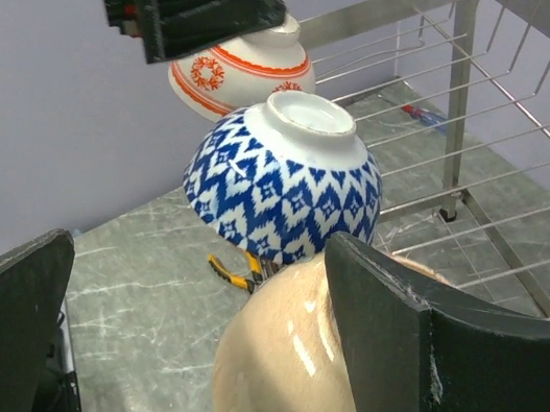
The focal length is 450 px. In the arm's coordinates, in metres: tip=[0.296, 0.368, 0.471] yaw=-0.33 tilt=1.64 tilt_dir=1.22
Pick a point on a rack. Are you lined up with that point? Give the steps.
Rack: at (460, 19)
Going straight down, the gripper lands at: (237, 315)
Gap right in the picture ~ 0.201 m
Gap up in the picture ~ 0.312 m
Picture right, in the arm's axes = (cos(yaw), sin(yaw)) = (cos(-0.33), sin(-0.33)) = (0.946, -0.324)
Picture up, in the arm's axes = (-sin(yaw), cos(yaw)) = (0.324, 0.946)
Move = gap right * picture right + gap up * picture up = 0.201 * (0.946, -0.324) + 0.312 * (0.324, 0.946) = (0.291, 0.230) m
Target = tip + move = (0.296, 0.368) + (0.291, 0.230) = (0.587, 0.598) m
Length of the move = sqrt(0.291**2 + 0.230**2) = 0.371 m
Lined up (within 0.02 m)? 0.371 >= 0.02, so no
